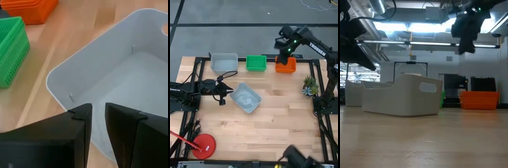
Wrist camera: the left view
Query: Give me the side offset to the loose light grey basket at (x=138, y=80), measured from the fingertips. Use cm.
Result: 8.3 cm to the right
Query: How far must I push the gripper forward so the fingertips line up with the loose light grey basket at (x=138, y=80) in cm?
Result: approximately 15.2 cm
